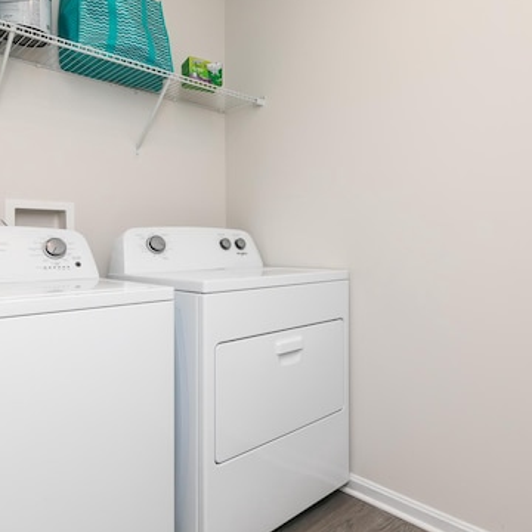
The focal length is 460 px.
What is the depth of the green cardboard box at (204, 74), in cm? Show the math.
Opposite edges: (181, 73), (223, 73)
Actual span: about 18.0 cm
Apparent span = 223 - 181 = 42 px
Distance = focal length * actual span / apparent span = 460 * 18.0 / 42 = 197.1 cm
